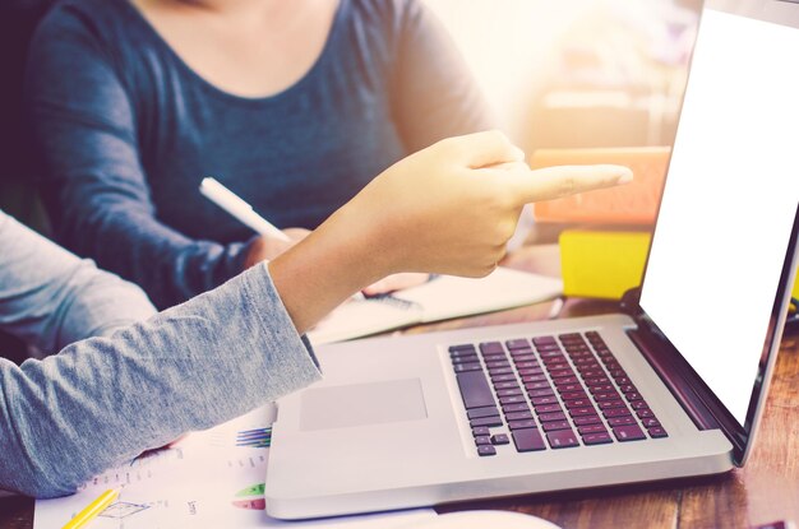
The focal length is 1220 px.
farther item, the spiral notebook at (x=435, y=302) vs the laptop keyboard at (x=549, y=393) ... the spiral notebook
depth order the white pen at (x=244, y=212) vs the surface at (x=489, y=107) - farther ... the surface at (x=489, y=107)
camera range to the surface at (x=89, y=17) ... 91.9 cm
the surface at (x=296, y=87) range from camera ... 95.7 cm
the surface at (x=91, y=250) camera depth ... 94.4 cm
